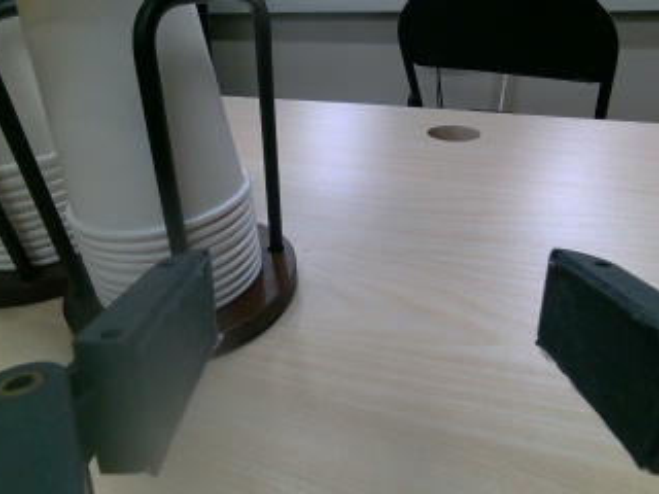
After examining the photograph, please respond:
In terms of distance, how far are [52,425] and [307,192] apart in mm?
274

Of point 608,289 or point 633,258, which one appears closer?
point 608,289

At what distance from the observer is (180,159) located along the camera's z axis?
6.31 inches

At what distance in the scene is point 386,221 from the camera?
10.95 inches

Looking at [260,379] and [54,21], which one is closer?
[54,21]

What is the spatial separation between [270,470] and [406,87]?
1.537m

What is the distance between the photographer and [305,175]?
34.5 centimetres

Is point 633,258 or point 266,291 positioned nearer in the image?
point 266,291

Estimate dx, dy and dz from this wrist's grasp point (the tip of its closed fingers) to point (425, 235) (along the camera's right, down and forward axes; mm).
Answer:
(45, -13, 149)

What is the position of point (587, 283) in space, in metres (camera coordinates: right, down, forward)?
(0.048, 0.007, 0.082)

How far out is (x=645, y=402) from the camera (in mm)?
68

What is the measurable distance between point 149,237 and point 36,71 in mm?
66

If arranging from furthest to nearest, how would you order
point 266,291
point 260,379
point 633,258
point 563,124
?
point 563,124 → point 633,258 → point 266,291 → point 260,379

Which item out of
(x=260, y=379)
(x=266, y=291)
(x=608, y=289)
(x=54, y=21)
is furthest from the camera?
(x=266, y=291)

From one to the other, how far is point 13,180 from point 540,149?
1.217 ft

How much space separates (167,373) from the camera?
7.7cm

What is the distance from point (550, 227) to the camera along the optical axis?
265mm

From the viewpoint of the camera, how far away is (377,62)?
1.520m

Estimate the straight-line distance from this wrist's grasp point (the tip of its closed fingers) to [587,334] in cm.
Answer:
4.9

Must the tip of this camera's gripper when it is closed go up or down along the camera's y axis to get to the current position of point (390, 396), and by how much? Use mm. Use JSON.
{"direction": "down", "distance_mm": 49}

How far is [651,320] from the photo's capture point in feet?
0.221

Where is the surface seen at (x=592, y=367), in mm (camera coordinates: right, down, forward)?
(49, 22, 82)

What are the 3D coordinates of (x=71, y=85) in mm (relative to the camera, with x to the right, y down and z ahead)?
(-82, -52, 143)

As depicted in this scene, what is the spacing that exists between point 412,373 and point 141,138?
13.0 centimetres

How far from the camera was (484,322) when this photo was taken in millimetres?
196

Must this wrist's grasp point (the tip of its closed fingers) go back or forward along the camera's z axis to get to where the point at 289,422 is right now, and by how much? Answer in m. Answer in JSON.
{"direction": "forward", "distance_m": 0.044}

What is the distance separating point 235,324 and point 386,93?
4.938 ft
